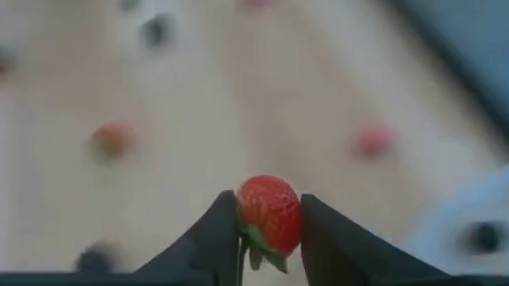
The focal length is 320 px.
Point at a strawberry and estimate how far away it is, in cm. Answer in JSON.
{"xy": [269, 210], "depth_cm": 9.5}
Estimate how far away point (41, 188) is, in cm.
24.3
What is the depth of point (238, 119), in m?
0.296
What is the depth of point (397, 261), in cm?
6.3
